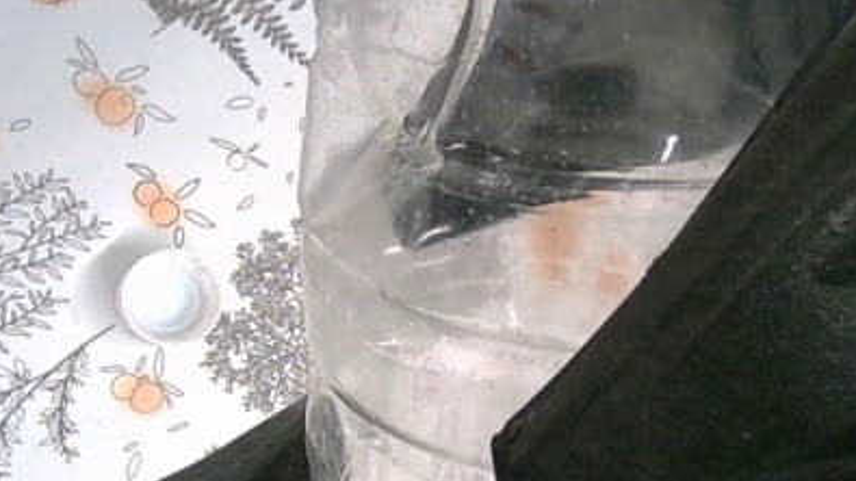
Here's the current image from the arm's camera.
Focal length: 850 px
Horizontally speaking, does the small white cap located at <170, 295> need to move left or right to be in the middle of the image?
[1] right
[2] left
1

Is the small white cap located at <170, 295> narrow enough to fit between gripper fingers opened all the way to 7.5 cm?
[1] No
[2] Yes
2

